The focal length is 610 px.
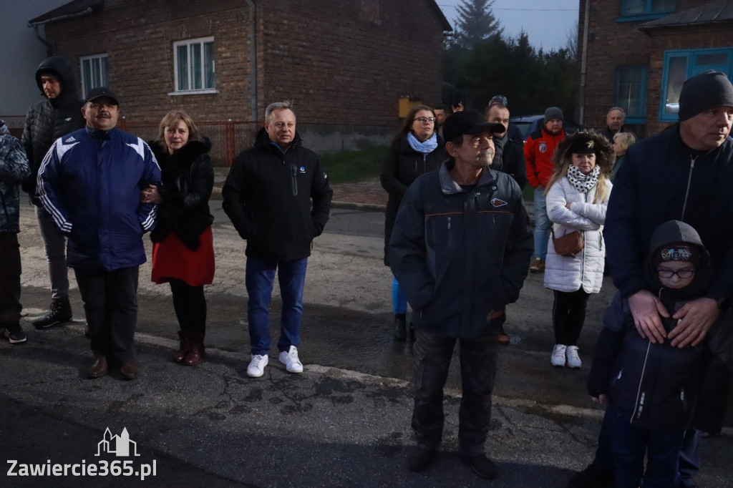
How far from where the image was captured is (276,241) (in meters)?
4.35

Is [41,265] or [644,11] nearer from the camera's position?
[41,265]

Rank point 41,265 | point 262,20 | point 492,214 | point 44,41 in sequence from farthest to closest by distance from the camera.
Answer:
point 44,41
point 262,20
point 41,265
point 492,214

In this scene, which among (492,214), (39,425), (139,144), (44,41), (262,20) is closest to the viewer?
(492,214)

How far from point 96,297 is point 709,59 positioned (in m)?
17.2

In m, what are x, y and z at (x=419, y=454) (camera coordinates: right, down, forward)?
(0.29, 1.14, 3.28)

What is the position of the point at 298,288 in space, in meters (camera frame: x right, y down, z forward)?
(-0.51, 0.34, 4.58)

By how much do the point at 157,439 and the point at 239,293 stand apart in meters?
3.24

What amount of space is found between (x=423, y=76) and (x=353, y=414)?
2170cm

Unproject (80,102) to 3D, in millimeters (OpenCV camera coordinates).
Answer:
(-2420, -1197, 5133)

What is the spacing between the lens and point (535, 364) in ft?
15.8

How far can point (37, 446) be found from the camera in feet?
11.3

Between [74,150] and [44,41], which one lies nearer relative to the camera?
[74,150]

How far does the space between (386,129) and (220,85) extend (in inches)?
259

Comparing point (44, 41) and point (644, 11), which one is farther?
point (44, 41)

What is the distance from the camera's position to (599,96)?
19797 mm

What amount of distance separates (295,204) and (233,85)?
15.2m

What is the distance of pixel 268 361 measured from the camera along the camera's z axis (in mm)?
4703

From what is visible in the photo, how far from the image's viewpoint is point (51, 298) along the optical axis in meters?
6.46

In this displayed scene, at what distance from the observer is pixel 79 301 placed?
6348 millimetres

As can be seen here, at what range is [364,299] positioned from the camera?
21.4ft

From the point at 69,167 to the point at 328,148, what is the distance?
16.5 meters

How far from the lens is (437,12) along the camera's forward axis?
23.9 m
